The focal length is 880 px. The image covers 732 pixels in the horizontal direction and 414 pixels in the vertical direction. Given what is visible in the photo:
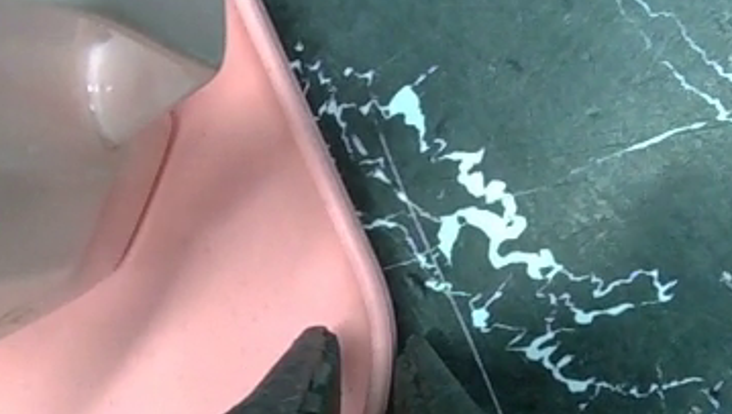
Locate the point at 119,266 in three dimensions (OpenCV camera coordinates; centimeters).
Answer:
(-4.7, 1.1, 16.8)

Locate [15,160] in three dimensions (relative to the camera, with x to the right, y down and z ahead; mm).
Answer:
(-45, -6, 113)

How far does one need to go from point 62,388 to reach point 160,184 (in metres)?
0.047

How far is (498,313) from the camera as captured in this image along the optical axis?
14.6 centimetres

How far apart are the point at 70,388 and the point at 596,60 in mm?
116

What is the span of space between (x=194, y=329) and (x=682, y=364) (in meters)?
0.085

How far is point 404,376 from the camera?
5.07 inches

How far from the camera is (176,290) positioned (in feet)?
0.539

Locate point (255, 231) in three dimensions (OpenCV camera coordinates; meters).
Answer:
(-0.019, 0.004, 0.157)

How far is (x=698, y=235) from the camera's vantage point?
0.445ft

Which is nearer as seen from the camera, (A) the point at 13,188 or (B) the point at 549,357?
(A) the point at 13,188

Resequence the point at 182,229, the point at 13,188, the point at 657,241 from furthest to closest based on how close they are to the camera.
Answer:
the point at 182,229, the point at 657,241, the point at 13,188

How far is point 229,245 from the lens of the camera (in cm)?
15.9

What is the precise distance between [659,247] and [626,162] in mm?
14

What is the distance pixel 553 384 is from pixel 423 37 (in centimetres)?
6.2

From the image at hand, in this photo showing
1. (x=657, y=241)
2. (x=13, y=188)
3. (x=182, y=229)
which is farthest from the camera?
(x=182, y=229)

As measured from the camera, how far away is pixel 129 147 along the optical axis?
0.455ft

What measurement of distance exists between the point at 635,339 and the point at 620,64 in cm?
4.4

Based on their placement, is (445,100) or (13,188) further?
(445,100)

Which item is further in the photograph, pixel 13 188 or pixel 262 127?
pixel 262 127

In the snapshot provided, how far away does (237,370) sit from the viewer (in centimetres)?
15.9

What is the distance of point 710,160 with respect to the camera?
13.6 cm

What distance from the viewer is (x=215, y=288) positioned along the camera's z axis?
161 mm
